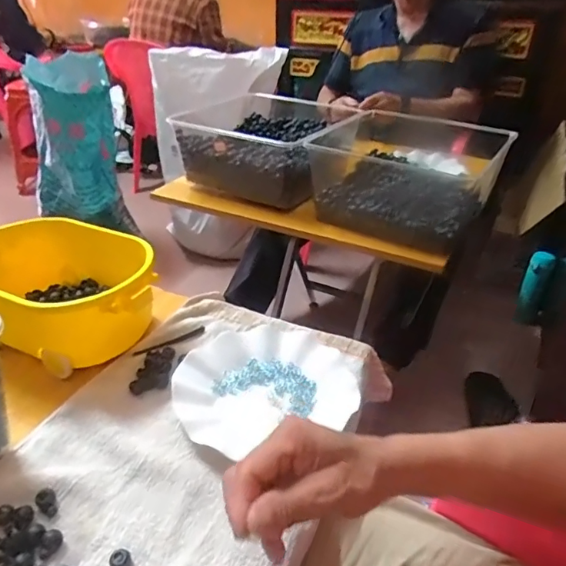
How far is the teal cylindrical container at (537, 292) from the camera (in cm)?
125.3
